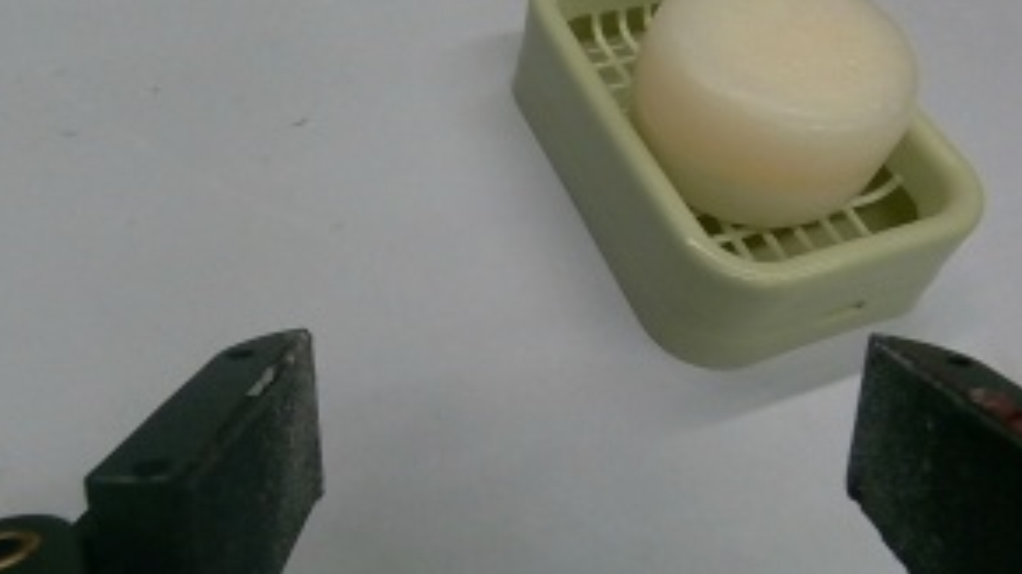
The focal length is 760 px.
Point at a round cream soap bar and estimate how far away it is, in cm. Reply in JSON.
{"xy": [775, 71], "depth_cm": 17.1}
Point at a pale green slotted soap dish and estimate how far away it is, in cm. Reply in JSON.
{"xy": [740, 292], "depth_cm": 16.7}
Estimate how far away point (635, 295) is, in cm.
19.2
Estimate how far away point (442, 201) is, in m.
0.208
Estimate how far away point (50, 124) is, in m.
0.209
